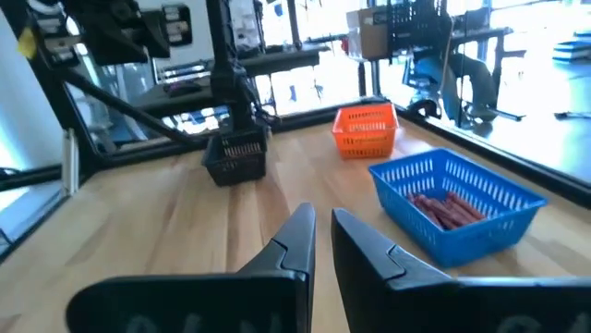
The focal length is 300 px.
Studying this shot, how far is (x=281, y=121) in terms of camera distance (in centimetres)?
76.5

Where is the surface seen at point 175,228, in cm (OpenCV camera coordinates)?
(-18.1, 8.8, 43.0)

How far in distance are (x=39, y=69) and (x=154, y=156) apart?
0.269m

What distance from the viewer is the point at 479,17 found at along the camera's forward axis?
2.541 m

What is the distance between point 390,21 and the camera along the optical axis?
216.6cm

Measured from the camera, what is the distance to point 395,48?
7.468ft

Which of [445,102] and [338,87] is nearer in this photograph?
[445,102]

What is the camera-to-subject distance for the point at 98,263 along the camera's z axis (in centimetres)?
38.1

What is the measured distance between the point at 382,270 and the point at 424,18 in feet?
8.442

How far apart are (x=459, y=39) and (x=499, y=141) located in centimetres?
88.5

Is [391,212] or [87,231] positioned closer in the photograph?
[391,212]

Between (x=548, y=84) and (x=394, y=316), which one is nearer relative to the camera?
(x=394, y=316)

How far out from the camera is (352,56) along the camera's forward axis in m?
2.507

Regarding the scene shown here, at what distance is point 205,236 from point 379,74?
3.388 meters

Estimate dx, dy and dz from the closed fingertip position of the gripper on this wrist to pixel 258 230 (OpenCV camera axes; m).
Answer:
(-0.068, 0.066, 0.287)

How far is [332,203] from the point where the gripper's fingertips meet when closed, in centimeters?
32.3

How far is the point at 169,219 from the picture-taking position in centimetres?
45.4

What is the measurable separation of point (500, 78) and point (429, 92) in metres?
0.731

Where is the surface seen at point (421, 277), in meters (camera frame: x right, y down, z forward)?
(0.024, 0.022, 0.060)

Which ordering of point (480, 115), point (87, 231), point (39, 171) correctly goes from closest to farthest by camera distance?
1. point (87, 231)
2. point (39, 171)
3. point (480, 115)

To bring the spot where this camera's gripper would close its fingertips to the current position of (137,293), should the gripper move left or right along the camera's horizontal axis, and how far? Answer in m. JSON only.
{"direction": "left", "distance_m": 0.030}

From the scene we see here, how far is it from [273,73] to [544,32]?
4559mm

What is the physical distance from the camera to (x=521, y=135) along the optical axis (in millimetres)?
2447

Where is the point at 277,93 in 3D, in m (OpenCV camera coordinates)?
(-0.283, -0.847, 3.504)

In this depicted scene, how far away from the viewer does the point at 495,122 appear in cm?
277.5

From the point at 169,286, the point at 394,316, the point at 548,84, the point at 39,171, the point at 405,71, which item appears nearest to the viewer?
the point at 169,286

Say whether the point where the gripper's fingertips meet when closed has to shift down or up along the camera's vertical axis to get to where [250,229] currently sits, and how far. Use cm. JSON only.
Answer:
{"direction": "down", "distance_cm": 6.5}
